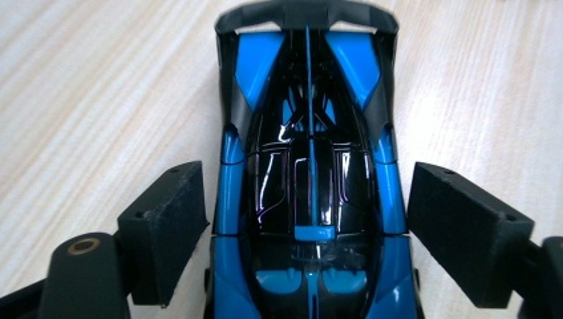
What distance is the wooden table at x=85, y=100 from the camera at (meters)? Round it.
About 0.14 metres.
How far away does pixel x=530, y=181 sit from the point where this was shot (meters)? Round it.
About 0.12 metres.
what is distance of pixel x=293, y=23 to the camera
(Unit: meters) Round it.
About 0.10 metres.
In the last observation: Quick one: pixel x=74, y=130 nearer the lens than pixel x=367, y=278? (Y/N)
N.
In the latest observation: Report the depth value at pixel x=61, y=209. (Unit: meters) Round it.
About 0.12 metres.
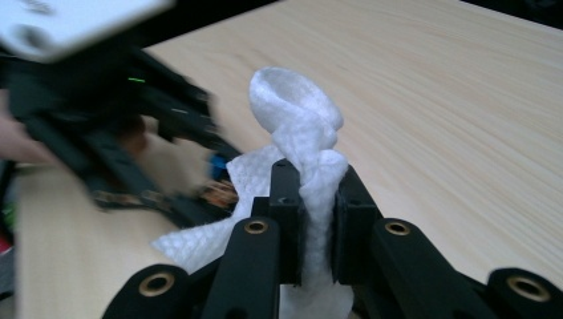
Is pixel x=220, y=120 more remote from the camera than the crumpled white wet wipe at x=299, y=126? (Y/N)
Y.
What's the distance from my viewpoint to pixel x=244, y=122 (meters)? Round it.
About 0.29 metres.
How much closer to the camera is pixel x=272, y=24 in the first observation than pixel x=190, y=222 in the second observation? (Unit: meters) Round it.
0.06 metres.
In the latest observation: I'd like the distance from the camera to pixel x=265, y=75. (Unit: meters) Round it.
About 0.11 metres.
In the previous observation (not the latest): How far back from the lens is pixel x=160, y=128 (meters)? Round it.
About 0.13 metres.
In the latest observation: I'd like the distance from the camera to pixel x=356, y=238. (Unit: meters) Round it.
About 0.07 metres.
